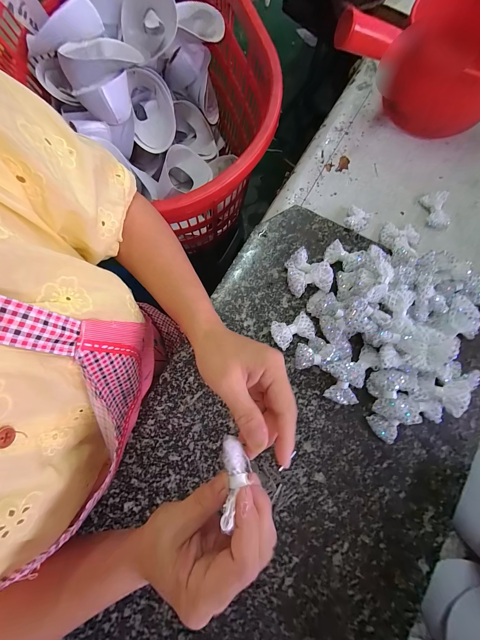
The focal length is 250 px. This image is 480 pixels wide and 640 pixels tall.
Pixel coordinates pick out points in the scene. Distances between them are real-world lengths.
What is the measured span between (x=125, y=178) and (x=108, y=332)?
0.503ft

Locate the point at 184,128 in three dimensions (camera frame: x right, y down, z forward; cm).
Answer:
(-14.4, -49.9, 64.2)

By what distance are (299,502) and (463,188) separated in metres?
0.534

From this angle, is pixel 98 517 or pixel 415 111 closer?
pixel 98 517

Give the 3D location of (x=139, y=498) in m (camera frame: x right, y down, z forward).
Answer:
(-0.120, 0.212, 0.292)

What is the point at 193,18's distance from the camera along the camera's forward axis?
0.479m

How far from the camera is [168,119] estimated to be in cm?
54.9

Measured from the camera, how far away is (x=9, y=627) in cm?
18.6

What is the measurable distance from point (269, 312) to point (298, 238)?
0.121 metres

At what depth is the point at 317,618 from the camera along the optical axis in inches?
10.47

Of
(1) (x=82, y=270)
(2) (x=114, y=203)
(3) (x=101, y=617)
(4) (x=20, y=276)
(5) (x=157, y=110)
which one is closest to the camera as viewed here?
(4) (x=20, y=276)

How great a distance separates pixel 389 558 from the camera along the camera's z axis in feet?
0.909

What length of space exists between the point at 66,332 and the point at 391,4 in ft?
2.427

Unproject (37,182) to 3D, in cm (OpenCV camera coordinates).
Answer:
(-12.8, -8.7, 15.5)

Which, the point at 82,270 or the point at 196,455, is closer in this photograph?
the point at 82,270

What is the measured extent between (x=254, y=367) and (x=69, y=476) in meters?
0.176

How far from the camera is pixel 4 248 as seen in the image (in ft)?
0.433

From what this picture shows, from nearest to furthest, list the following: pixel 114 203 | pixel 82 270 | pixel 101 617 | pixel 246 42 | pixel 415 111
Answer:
pixel 82 270, pixel 114 203, pixel 101 617, pixel 415 111, pixel 246 42

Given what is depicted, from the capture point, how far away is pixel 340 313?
0.314 m

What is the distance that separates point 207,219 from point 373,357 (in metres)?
0.393

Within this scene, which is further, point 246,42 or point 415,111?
point 246,42

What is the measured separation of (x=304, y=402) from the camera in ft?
1.024

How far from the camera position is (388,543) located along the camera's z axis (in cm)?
28.0
